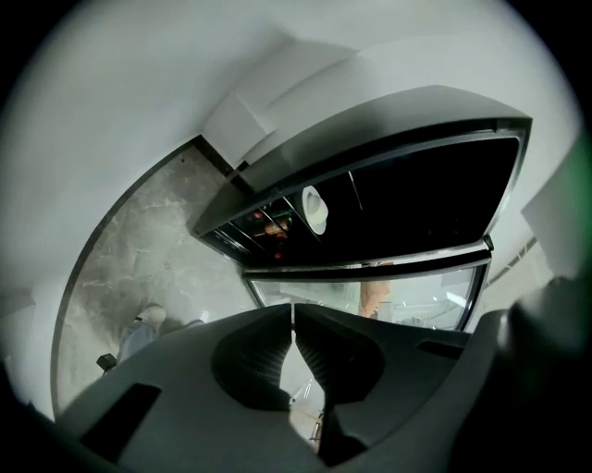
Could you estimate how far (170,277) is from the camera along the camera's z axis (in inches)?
17.43

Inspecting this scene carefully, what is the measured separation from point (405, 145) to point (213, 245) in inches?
28.07

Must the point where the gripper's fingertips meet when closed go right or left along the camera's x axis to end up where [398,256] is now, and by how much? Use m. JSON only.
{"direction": "right", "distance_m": 0.292}

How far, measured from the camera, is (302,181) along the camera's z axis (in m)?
0.22

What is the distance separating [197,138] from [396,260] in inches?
39.43

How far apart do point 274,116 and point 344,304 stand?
870 millimetres

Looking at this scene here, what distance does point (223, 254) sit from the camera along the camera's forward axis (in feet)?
2.17

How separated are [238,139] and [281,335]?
0.76 m

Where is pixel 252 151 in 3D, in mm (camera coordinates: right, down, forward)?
(-221, -438, 633)

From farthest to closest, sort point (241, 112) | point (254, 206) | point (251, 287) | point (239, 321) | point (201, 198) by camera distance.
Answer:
1. point (251, 287)
2. point (201, 198)
3. point (241, 112)
4. point (254, 206)
5. point (239, 321)

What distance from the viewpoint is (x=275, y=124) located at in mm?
515

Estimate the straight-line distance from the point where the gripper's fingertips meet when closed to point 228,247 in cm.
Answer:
63.8

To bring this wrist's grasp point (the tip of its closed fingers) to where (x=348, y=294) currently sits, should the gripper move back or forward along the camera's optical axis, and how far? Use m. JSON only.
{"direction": "forward", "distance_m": 0.454}

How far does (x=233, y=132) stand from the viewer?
0.52m

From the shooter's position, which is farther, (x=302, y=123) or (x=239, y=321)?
(x=302, y=123)

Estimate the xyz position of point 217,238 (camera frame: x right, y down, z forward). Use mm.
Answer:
(-368, 7, 605)

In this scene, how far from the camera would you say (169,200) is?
0.47 meters

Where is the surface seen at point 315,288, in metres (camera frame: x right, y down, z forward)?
(0.090, 0.236, 0.613)

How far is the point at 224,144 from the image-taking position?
1.872 ft

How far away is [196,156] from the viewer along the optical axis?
582 mm

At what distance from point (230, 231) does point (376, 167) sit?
2.203ft

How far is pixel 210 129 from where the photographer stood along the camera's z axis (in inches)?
19.85

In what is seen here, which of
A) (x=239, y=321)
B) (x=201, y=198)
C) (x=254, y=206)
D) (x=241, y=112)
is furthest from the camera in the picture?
(x=201, y=198)

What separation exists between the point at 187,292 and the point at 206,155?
69.3 centimetres

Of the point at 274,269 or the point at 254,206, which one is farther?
the point at 274,269

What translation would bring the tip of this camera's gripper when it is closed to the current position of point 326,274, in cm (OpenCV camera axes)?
(10.0, 7.9, 36.6)

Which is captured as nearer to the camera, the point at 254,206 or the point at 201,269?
the point at 254,206
